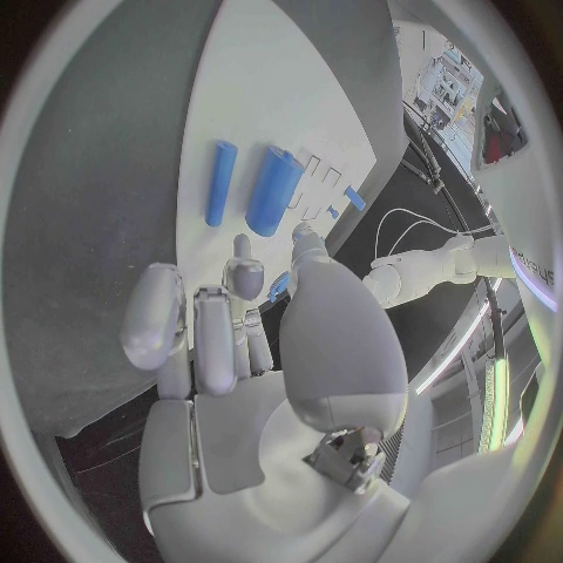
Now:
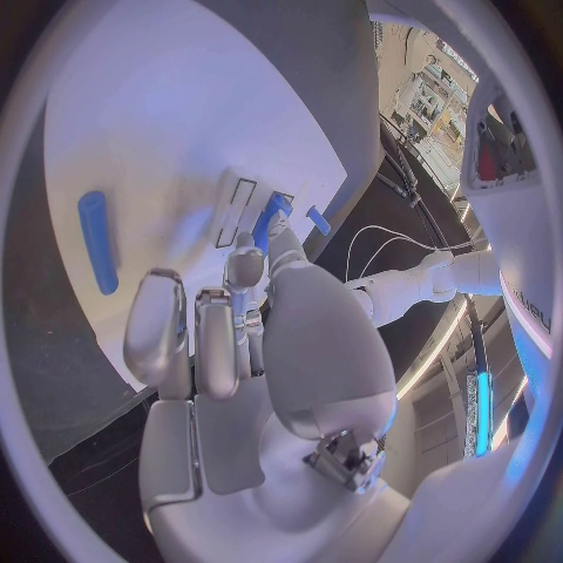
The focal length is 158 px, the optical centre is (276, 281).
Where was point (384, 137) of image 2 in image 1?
[407, 125]
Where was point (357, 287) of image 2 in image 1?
[386, 264]
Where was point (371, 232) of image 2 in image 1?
[398, 215]
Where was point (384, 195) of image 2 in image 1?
[409, 181]
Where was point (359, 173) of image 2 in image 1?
[386, 158]
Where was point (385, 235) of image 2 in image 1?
[411, 218]
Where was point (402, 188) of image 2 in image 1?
[426, 174]
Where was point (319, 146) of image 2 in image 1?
[357, 134]
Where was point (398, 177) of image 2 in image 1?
[422, 164]
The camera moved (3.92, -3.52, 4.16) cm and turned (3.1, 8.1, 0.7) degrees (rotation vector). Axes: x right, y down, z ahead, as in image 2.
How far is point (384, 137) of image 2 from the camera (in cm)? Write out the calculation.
Same point in image 1: (407, 125)
Lens distortion: too large to triangulate
Estimated depth ≈ 45.5 cm
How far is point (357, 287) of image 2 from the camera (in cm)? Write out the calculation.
Same point in image 1: (386, 264)
Lens distortion: too large to triangulate
Estimated depth ≈ 35.5 cm
